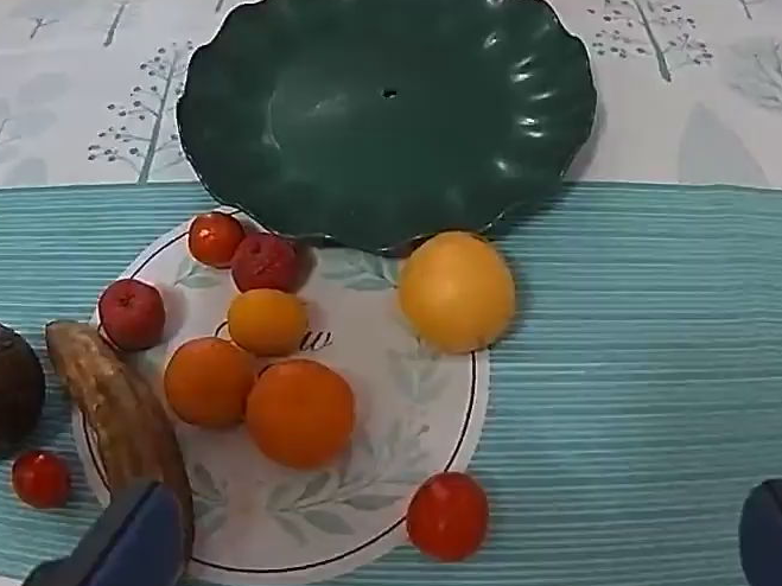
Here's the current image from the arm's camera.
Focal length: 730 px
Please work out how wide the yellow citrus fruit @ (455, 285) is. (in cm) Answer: About 4.9 cm.
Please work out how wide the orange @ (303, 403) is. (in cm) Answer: About 4.5 cm.
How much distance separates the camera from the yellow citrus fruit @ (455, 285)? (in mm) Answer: About 309 mm.
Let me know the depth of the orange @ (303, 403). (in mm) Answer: About 288 mm.
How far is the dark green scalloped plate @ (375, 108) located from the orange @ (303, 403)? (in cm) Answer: About 19.9 cm.
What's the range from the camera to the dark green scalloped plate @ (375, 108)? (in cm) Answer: About 41.7 cm.
